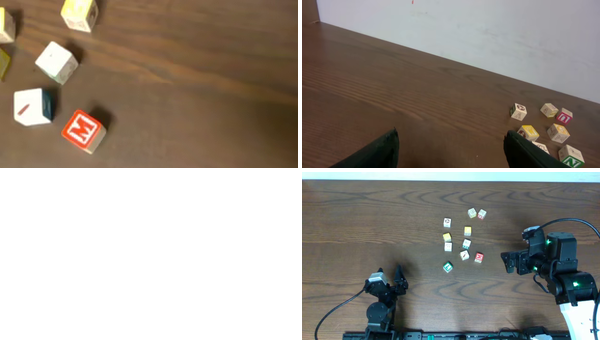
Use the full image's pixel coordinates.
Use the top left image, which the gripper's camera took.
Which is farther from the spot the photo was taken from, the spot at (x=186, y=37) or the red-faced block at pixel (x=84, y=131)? the spot at (x=186, y=37)
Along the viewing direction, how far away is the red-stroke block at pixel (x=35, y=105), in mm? 332mm
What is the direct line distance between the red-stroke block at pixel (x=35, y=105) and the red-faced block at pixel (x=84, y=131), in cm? 6.1cm
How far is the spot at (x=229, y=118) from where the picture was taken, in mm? 343mm
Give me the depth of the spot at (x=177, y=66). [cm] 36.6cm
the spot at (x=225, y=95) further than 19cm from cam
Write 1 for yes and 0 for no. 1
